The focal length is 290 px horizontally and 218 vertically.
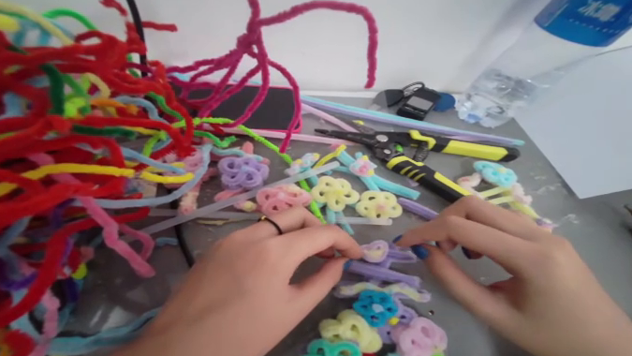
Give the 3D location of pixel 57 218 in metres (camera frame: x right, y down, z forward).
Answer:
(-0.136, 0.028, 0.141)

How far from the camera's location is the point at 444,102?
14.15 inches

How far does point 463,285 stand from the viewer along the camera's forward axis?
0.539 ft

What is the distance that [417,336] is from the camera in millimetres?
183

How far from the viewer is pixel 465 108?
0.36 m

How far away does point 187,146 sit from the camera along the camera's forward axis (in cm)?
19.5

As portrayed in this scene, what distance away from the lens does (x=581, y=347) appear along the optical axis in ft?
0.45

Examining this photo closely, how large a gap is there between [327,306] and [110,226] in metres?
0.16

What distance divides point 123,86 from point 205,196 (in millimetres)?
129

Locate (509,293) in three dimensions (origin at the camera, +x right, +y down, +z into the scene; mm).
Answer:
(100, 80, 155)

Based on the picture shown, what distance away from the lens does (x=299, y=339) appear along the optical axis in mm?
187

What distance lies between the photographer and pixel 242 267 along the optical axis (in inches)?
5.10

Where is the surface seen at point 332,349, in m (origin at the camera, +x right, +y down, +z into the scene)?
(0.009, 0.136, 0.166)

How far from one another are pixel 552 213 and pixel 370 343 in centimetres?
23.6

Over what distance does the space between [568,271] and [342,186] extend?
0.15 meters

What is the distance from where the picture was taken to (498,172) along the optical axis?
0.28 m
